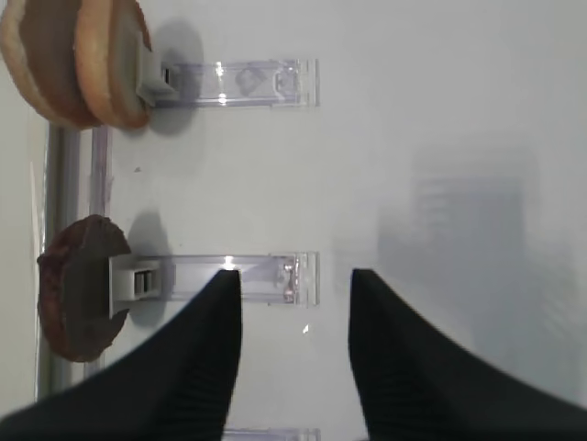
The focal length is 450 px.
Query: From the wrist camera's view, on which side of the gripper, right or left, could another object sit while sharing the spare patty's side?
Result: left
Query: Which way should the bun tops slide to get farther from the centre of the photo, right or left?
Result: left
